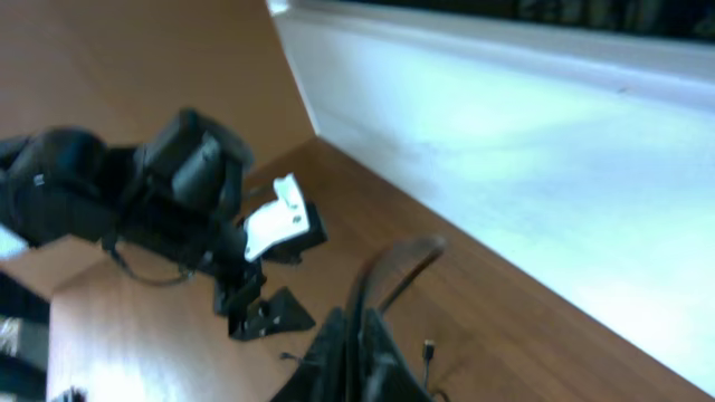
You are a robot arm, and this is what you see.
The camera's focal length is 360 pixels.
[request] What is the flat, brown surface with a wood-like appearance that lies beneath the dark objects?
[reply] A wooden tabletop or similar surface
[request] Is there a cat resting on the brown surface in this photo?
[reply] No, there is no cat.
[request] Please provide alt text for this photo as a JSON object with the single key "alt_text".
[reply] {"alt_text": "A tilted, blurry view of a brown wood-like surface beside a pale wall, with a black robotic mechanism on the left and dark cables near the bottom."}
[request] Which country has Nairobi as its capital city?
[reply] Kenya
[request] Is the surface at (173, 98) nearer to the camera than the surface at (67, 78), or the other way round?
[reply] the surface at (67, 78)
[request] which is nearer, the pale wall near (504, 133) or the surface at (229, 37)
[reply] the pale wall near (504, 133)
